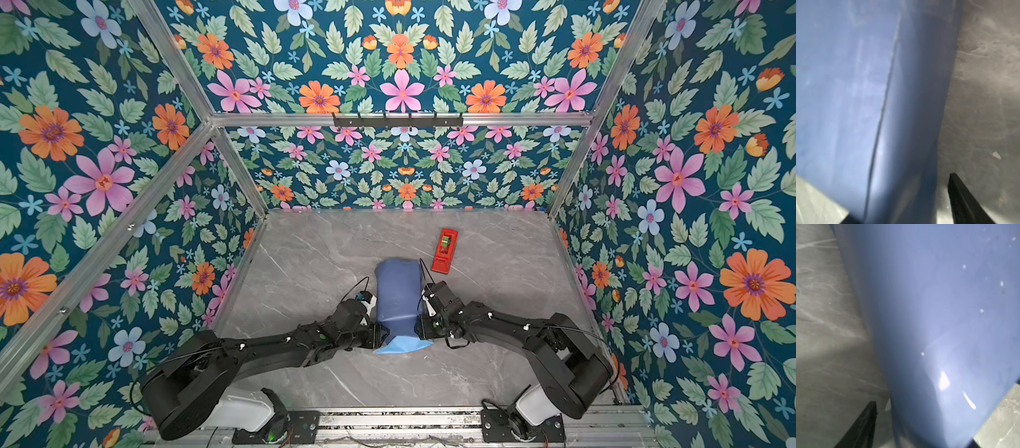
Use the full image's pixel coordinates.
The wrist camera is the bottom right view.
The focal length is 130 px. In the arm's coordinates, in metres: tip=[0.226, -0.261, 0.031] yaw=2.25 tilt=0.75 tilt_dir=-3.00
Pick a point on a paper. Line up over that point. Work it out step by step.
Paper: at (959, 320)
Spot straight below the gripper: (896, 400)
Offset right in the image ~ -0.004 m
Offset up in the image ~ 0.049 m
Image right, in the arm's axes = (cos(yaw), sin(yaw)) = (cos(2.25), sin(2.25)) = (-0.628, 0.778)
Image up, in the arm's axes = (-sin(yaw), cos(yaw)) = (-0.778, -0.628)
Move = offset right * image right + offset up * image up = -0.004 * (-0.628, 0.778) + 0.049 * (-0.778, -0.628) = (-0.036, -0.034) m
Target = tip + move = (0.226, -0.261) + (-0.036, -0.034) = (0.190, -0.295) m
Length of the move = sqrt((-0.036)**2 + (-0.034)**2) = 0.050 m
Lined up already (within 0.02 m)? 0.050 >= 0.02, so no
